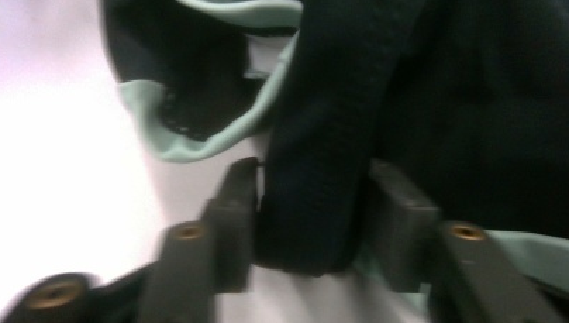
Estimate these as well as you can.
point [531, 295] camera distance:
5.2 centimetres.
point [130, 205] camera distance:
12.6 centimetres.
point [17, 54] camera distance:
16.5 centimetres.
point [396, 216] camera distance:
7.1 centimetres.
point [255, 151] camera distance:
11.6 centimetres.
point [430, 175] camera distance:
10.4 centimetres.
